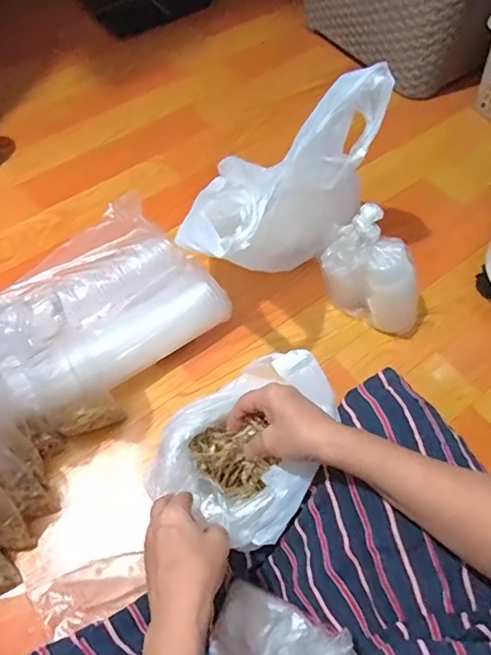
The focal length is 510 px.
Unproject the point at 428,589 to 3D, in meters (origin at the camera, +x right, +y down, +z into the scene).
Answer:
(0.149, 0.214, 0.411)

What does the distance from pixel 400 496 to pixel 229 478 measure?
209 mm

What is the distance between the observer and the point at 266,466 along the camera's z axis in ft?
1.693

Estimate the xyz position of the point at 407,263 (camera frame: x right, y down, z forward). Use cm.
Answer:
(19.7, -7.8, 61.5)

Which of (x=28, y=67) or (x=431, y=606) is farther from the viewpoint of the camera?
(x=28, y=67)

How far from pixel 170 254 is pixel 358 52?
1.966ft

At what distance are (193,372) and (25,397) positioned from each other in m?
0.224

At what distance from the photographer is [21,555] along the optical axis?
548mm

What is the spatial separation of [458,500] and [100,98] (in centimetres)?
98.5

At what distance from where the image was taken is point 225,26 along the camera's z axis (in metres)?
1.118

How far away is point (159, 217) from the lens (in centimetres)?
82.3

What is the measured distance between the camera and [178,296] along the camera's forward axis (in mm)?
649

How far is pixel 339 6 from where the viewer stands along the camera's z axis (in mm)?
937

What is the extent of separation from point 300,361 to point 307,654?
256mm

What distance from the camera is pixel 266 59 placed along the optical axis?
1.018 meters

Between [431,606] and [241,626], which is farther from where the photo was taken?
[241,626]

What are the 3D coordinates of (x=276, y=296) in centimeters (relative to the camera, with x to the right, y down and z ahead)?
(4.4, -4.4, 72.2)

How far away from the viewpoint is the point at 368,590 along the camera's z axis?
0.435m

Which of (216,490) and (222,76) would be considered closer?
(216,490)

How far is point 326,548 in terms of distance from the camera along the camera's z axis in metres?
0.467

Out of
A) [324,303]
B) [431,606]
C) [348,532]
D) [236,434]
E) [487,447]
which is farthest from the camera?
[324,303]

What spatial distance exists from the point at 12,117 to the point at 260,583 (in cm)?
92.1

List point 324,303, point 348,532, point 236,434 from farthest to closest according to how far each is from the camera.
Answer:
point 324,303, point 236,434, point 348,532
